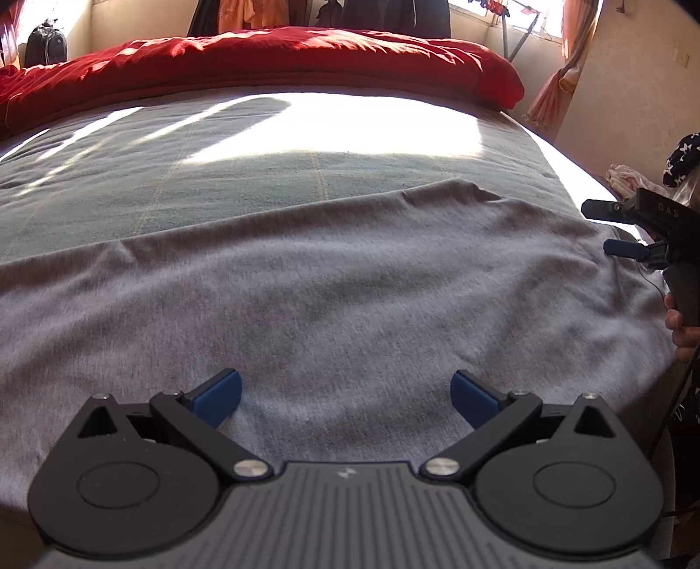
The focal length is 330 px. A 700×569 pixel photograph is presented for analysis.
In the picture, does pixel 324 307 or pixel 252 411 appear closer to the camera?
pixel 252 411

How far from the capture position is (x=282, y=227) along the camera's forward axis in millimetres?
234

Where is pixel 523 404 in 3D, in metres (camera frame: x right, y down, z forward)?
(0.052, 0.032, 0.082)

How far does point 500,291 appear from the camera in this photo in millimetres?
219

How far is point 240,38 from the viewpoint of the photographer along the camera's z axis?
0.60 metres

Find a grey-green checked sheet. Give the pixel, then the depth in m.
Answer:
(219, 175), 0.294 m

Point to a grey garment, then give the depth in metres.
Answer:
(333, 285), 0.198 metres

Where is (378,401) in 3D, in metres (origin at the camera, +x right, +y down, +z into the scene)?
(0.016, 0.051, 0.152)

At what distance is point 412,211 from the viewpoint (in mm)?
279

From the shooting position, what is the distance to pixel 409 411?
151mm

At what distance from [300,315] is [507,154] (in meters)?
0.53

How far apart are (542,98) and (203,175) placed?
2.23 meters

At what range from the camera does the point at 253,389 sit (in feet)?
0.48

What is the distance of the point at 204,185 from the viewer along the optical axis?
27.7 centimetres

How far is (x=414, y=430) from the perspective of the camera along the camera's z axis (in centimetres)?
14.5

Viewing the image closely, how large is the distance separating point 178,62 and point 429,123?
23.05 inches

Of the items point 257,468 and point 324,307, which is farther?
point 324,307

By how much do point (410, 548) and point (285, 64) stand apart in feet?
2.74

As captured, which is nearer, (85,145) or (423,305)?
(423,305)

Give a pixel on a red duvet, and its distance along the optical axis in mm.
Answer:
(263, 61), 598 mm
